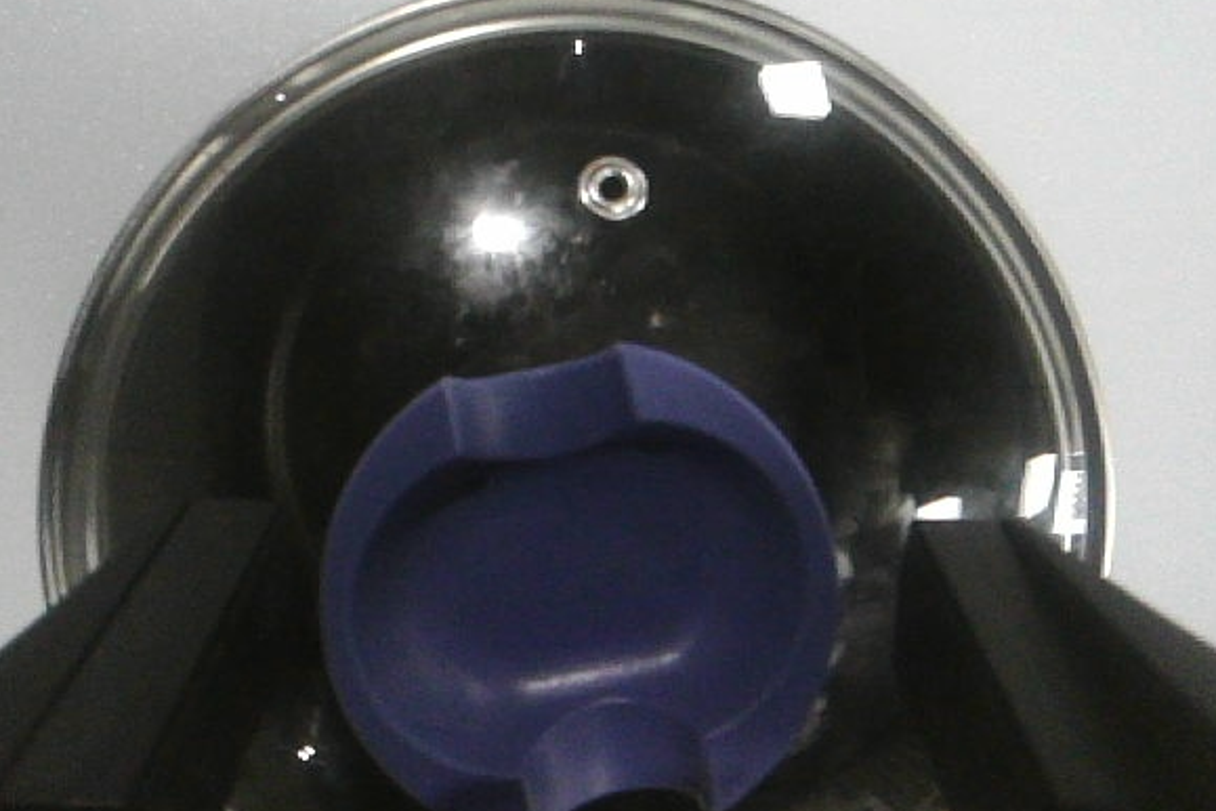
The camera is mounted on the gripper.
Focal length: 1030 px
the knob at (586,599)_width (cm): 6
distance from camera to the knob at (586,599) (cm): 12
